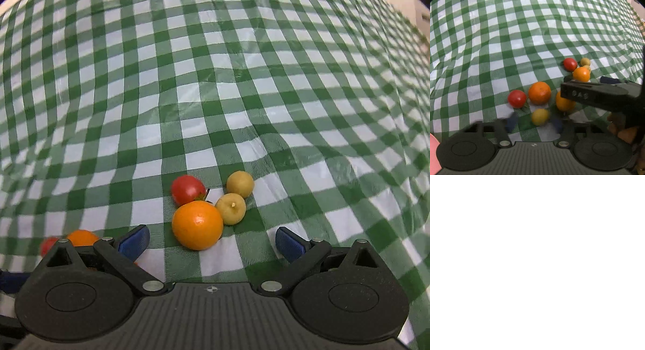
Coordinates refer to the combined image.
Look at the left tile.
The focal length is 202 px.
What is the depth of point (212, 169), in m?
0.217
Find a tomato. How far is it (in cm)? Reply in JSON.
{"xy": [187, 190], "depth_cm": 17.8}
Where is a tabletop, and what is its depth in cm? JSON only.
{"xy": [215, 81], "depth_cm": 28.3}
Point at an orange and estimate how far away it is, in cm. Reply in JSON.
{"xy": [196, 224], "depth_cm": 14.1}
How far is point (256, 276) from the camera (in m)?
0.130
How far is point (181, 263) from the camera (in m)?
0.146
